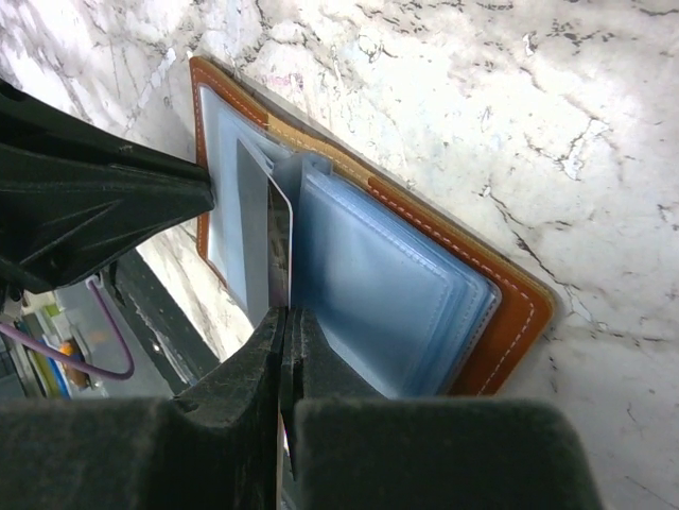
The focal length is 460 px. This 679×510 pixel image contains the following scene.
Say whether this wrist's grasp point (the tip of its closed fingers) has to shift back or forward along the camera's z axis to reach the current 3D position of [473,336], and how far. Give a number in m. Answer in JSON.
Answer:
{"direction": "back", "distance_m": 0.031}

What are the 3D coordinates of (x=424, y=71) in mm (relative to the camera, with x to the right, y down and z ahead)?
(20, -43, 110)

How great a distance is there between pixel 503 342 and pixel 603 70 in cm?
6.3

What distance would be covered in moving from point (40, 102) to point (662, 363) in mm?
210

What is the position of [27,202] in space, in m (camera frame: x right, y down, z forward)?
(-0.116, -0.020, 0.163)

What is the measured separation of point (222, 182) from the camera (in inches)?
7.26

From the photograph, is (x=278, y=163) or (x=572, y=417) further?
(x=278, y=163)

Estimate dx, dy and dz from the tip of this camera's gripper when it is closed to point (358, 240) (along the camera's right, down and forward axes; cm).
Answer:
(2.1, -2.3, -1.6)

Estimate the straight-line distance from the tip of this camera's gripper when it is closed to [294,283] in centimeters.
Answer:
1.5

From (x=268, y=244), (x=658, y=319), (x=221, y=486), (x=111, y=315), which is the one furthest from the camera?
(x=111, y=315)

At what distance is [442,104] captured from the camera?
0.360 feet

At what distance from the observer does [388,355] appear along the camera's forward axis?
0.136 metres

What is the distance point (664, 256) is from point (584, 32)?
0.043 m

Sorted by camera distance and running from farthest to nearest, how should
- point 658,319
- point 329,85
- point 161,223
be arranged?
point 161,223
point 329,85
point 658,319

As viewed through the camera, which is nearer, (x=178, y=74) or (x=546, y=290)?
(x=546, y=290)

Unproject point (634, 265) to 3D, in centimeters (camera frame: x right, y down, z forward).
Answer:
(5.7, 0.2, 9.1)

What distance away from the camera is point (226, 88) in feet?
0.551

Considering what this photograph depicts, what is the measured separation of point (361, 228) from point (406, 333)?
0.031m

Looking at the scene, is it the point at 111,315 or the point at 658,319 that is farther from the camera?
the point at 111,315

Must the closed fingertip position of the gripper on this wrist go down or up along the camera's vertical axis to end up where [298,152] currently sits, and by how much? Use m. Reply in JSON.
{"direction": "up", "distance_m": 0.052}

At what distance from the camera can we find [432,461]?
0.031 meters

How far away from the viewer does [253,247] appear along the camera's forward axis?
0.175 m

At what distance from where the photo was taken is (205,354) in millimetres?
302

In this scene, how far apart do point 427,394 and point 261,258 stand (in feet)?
0.249

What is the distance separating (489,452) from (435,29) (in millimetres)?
98

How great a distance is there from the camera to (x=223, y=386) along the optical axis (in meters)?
0.082

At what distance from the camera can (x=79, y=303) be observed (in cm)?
66.1
